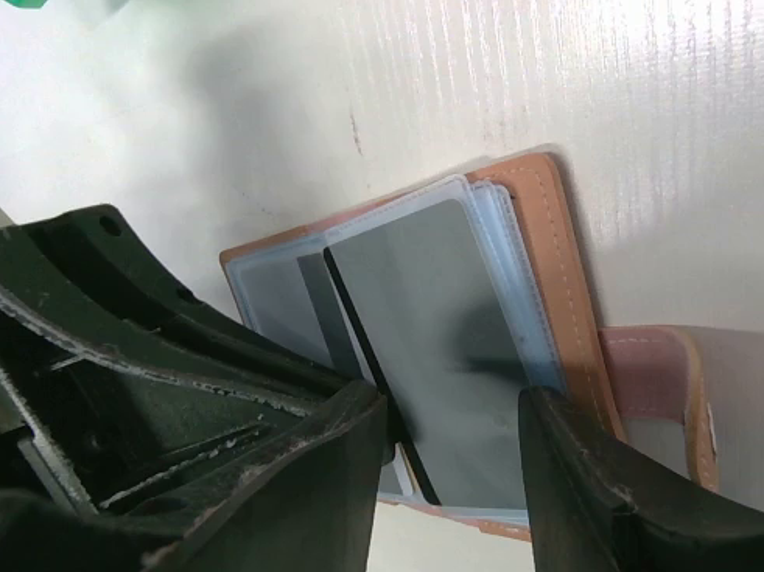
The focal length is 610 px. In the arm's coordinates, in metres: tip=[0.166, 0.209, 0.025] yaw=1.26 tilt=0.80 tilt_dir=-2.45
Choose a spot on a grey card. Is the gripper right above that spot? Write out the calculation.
Grey card: at (413, 272)
Where the gripper would land: (487, 372)
Gap right in the image ≈ -0.026 m
Gap up in the image ≈ 0.021 m
Image right, in the arm's axes = (cos(yaw), sin(yaw)) = (cos(1.26), sin(1.26)) = (0.306, 0.952)
Image up, in the arm's axes = (-sin(yaw), cos(yaw)) = (-0.952, 0.306)
Move = gap right × image right + gap up × image up = -0.026 × (0.306, 0.952) + 0.021 × (-0.952, 0.306) = (-0.028, -0.018) m
Goal = tip + move = (0.166, 0.209) + (-0.028, -0.018) = (0.138, 0.191) m
Distance to move = √((-0.028)² + (-0.018)²) = 0.033 m
Lined up (within 0.02 m)? 0.033 ≥ 0.02, so no
